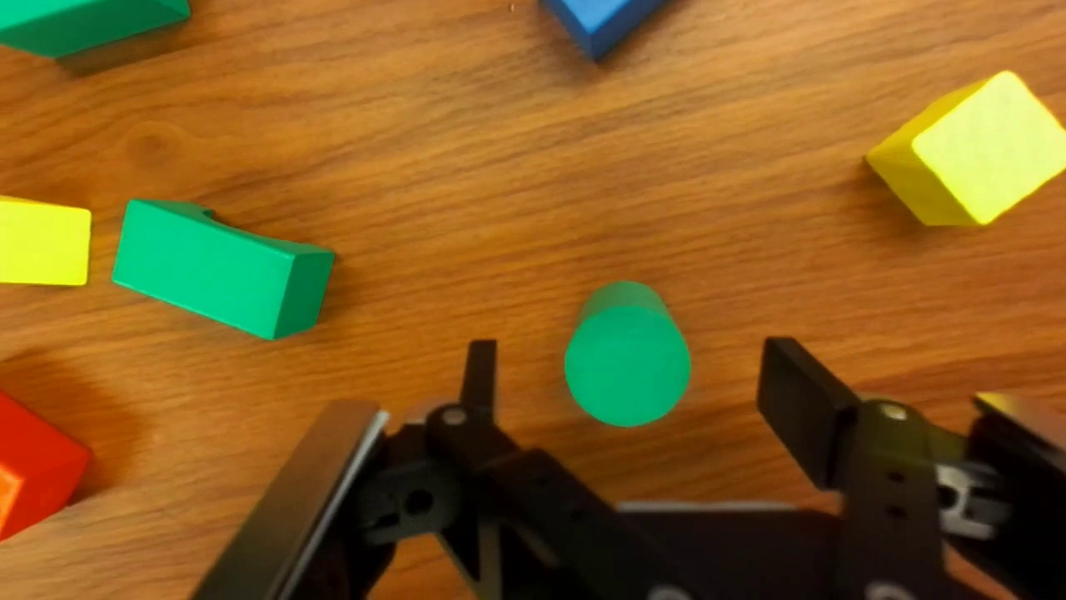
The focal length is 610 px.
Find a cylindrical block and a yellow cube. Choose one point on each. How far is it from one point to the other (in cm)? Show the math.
Cylindrical block: at (629, 362), depth ≈ 15.0 cm
Yellow cube: at (991, 150), depth ≈ 15.8 cm
Difference in the image plane ≈ 10.9 cm
Depth difference = 15.8 - 15.0 = 0.8 cm
Straight-line distance = √(difference in the image plane² + depth difference²) = √(10.9² + 0.8²) = 10.9 cm
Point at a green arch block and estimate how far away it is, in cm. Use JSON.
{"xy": [221, 267], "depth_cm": 19.3}
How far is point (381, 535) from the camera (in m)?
0.114
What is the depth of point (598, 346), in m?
0.150
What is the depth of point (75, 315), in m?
0.238
